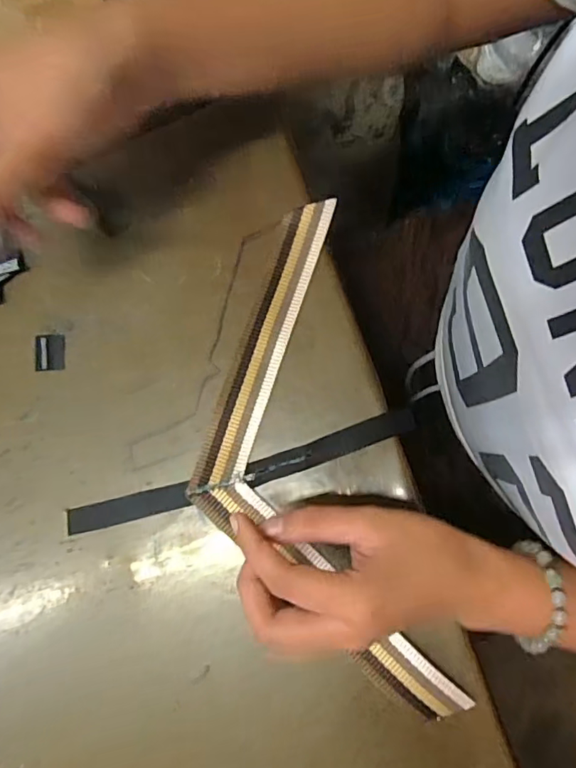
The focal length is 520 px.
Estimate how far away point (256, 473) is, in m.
0.334
